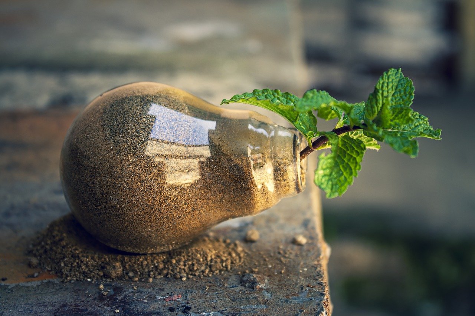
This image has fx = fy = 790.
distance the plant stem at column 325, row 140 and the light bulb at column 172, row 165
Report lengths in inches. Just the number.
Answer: 2.3
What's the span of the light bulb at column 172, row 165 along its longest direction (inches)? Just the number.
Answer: 3.5
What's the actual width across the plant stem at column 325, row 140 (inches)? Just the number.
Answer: 0.1
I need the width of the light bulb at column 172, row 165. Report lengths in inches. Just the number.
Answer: 2.4
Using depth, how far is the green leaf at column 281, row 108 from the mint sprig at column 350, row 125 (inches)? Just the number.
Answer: 1.1
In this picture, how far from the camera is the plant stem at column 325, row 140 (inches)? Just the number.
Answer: 11.8
